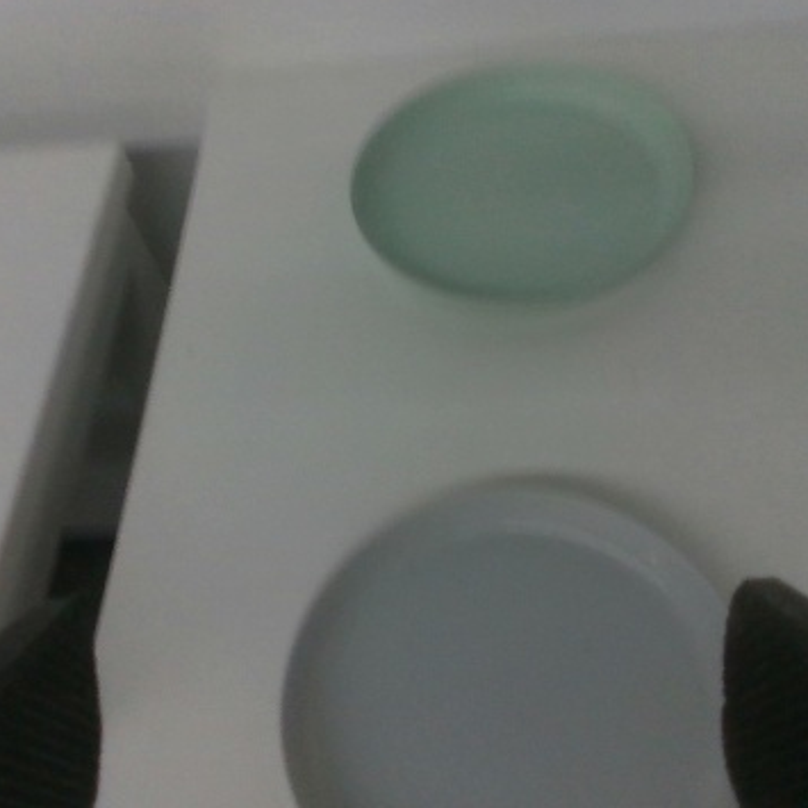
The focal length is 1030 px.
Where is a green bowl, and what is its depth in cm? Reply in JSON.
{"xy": [524, 171], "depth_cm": 56.4}
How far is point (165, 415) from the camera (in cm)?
52.0
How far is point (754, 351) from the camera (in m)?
0.483
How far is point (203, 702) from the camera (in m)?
0.438
